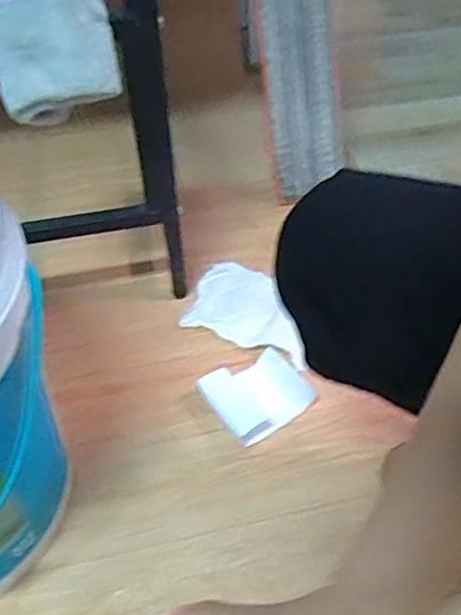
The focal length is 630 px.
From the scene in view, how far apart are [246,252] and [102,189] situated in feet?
0.996

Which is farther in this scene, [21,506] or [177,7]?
[177,7]

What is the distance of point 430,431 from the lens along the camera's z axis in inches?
12.62

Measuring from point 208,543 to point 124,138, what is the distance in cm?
79.0

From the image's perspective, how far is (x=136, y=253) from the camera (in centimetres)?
97.9

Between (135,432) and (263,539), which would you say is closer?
(263,539)

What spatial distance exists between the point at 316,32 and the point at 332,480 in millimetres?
659

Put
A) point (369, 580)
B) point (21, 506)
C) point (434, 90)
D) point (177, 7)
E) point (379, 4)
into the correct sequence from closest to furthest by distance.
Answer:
point (369, 580)
point (21, 506)
point (177, 7)
point (434, 90)
point (379, 4)

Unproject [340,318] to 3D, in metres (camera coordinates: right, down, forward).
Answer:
(0.087, 0.009, 0.498)

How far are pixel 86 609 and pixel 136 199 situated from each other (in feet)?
2.317

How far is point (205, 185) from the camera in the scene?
1054 mm

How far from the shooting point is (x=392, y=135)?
1182 mm

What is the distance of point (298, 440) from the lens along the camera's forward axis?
2.421ft

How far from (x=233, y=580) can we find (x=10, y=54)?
54.2cm

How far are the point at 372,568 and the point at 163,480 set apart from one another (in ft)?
1.456

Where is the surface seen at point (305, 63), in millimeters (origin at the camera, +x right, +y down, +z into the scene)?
(116, -371, 972)

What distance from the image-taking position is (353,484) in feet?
2.273

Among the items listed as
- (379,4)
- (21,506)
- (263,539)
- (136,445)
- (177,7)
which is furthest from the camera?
(379,4)

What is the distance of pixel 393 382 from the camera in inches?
20.84

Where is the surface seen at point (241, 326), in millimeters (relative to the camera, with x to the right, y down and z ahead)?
(16, 26, 853)

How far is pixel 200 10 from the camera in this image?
48.02 inches

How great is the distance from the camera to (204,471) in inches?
28.26

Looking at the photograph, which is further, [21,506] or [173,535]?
[173,535]
